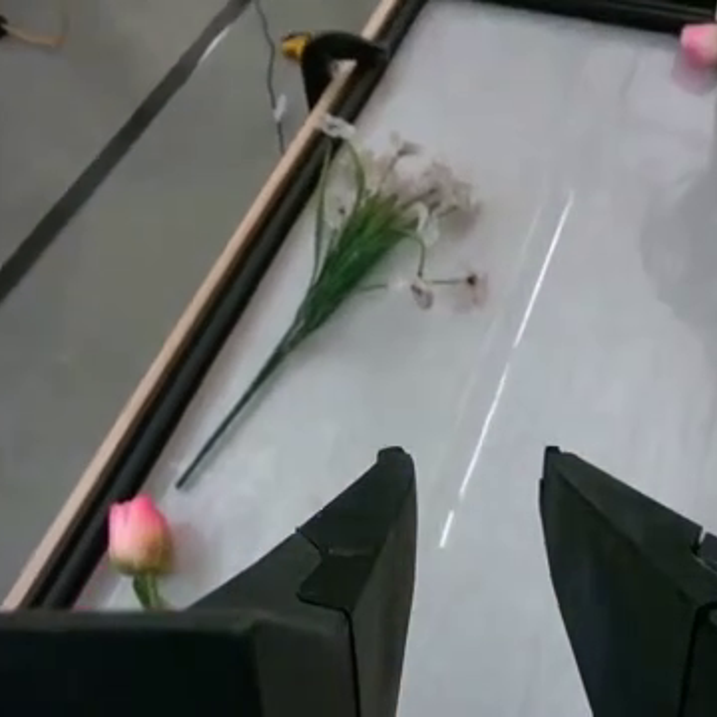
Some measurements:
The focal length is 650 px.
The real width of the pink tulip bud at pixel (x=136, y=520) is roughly 33 millimetres.
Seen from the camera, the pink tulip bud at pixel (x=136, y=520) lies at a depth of 371 millimetres.
